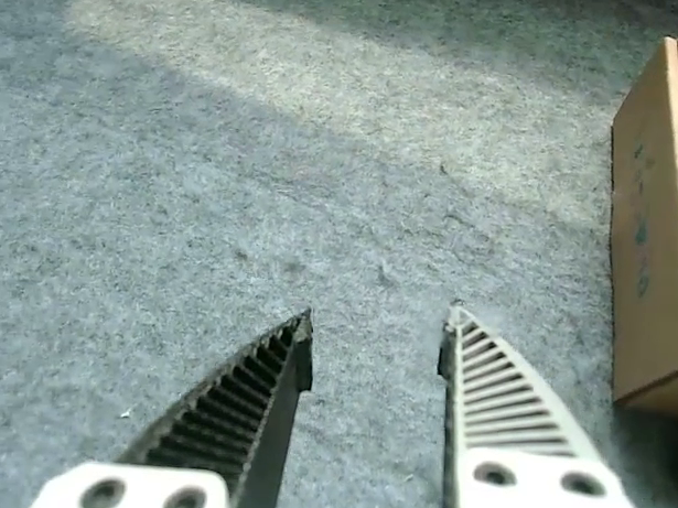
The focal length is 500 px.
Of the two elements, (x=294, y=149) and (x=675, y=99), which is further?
(x=294, y=149)

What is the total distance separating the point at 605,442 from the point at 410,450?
0.071m

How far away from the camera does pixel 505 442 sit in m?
0.085

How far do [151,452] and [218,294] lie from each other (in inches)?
5.09

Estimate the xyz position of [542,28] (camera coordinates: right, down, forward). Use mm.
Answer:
(122, -135, 298)

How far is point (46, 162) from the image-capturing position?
24.6 centimetres

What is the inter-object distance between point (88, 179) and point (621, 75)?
11.34 inches

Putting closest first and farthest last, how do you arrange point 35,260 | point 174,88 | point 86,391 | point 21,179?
point 86,391, point 35,260, point 21,179, point 174,88

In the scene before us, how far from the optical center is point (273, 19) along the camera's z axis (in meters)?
0.303

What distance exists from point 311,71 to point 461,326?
0.674 feet

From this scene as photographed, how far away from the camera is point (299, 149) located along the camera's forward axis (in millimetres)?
251

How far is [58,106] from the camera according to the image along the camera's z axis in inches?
10.45

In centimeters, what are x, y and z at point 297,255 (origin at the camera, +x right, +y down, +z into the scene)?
(-1.9, 0.0, 22.0)

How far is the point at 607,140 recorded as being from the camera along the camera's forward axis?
254 millimetres

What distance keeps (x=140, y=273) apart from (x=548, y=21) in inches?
10.76

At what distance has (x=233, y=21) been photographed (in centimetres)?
30.1

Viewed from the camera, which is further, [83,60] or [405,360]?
[83,60]

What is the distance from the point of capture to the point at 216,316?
205 mm

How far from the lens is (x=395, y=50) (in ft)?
0.947

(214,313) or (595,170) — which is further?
(595,170)

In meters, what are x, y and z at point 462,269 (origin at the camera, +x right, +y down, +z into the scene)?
(0.054, 0.007, 0.217)

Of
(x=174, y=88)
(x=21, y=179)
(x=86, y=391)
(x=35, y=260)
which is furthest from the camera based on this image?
(x=174, y=88)

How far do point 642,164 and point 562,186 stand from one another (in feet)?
0.118
